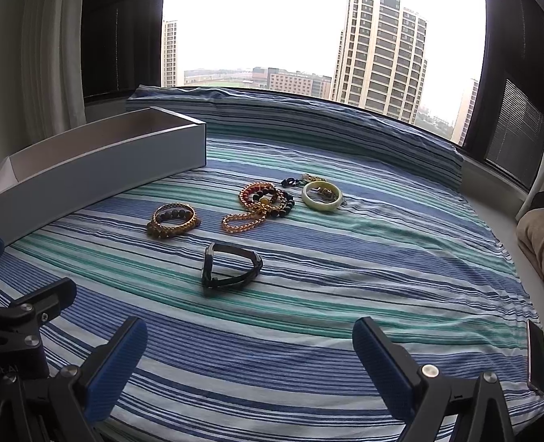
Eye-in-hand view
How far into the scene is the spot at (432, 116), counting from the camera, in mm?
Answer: 804
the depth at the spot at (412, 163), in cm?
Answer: 69.4
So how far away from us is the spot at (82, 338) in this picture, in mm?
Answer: 181
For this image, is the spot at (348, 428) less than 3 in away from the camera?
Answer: no
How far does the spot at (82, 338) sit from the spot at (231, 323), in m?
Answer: 0.166
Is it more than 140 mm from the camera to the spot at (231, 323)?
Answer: yes
